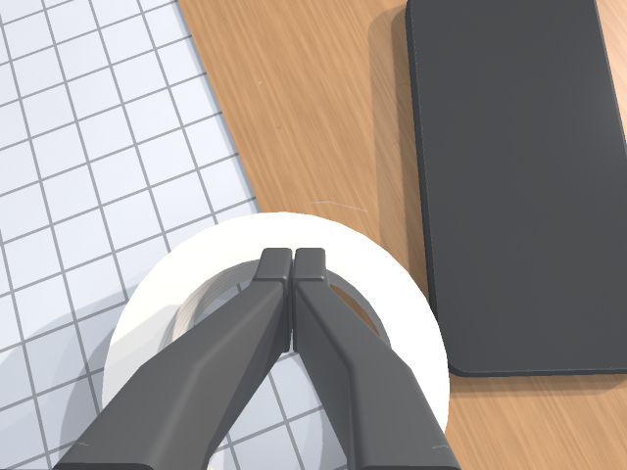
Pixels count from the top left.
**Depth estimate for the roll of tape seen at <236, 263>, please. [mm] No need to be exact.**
169 millimeters

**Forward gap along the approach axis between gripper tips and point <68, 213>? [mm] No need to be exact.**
49 millimeters

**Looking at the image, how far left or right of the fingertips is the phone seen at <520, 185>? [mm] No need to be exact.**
81 millimeters right

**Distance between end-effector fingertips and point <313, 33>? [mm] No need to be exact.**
119 millimeters

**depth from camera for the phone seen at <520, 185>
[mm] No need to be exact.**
187 millimeters

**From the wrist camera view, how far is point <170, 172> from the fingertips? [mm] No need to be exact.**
82 millimeters

